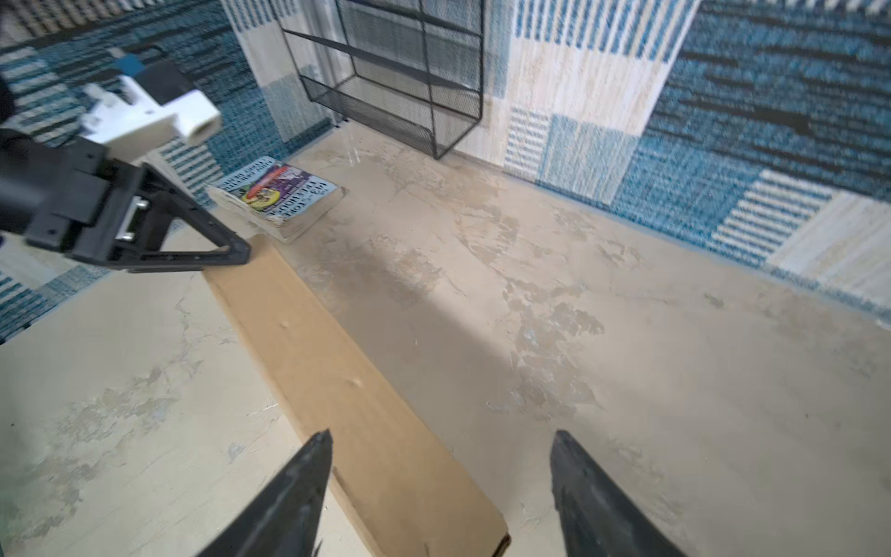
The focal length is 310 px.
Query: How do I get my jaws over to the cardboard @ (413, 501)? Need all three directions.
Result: Left by 1.2 centimeters; down by 6.9 centimeters; forward by 2.6 centimeters
